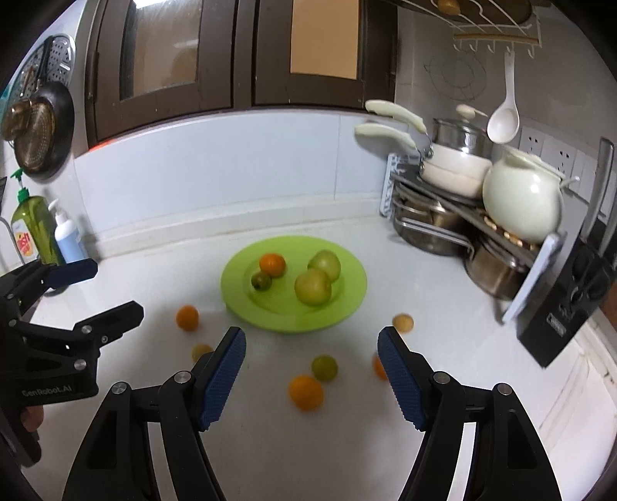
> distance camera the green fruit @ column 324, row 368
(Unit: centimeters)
23.4 cm.
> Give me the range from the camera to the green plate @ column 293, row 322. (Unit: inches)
11.5 in.
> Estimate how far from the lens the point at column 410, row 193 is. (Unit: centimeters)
43.6 cm.
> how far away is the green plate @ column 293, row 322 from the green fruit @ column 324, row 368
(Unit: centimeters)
7.9 cm.
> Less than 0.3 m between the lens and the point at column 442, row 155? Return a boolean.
False
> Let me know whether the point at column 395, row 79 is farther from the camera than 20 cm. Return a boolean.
True
